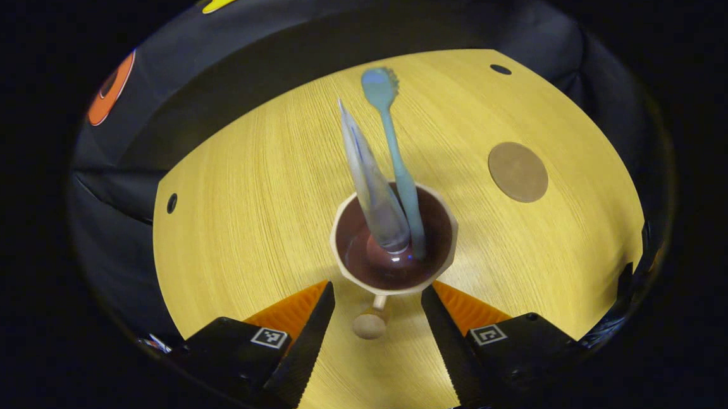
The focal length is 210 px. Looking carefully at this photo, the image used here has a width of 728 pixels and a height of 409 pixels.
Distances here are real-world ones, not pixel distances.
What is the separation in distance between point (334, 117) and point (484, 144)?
221 millimetres

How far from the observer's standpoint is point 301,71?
1.004ft

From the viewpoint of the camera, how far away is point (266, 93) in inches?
12.81

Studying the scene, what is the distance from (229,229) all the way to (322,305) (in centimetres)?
21.3

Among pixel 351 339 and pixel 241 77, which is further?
pixel 241 77

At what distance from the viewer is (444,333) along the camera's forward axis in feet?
0.276

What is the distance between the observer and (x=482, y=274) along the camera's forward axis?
167 mm

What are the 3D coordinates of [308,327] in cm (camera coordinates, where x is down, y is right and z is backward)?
(7.7, -3.2, -9.0)

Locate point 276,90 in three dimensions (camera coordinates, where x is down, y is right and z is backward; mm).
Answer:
(-267, -186, -327)

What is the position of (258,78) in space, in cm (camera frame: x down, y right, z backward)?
(-27.4, -21.0, -27.8)

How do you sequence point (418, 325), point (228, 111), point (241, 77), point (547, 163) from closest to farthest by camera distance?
point (418, 325), point (547, 163), point (241, 77), point (228, 111)

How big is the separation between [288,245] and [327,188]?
89 mm

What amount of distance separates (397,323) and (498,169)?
227mm

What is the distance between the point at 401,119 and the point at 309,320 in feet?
0.902

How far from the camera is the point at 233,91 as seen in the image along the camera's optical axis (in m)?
0.278

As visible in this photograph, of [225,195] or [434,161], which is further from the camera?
[225,195]

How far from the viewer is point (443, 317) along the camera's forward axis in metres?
0.092

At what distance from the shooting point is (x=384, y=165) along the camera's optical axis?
23.3 centimetres

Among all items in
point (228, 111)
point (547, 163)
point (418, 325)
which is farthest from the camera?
point (228, 111)

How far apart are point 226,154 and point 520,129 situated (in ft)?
1.649

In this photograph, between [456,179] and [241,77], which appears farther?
[241,77]

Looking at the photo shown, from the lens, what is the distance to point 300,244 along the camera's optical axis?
216 millimetres

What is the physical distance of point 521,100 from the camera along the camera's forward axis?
0.234 metres
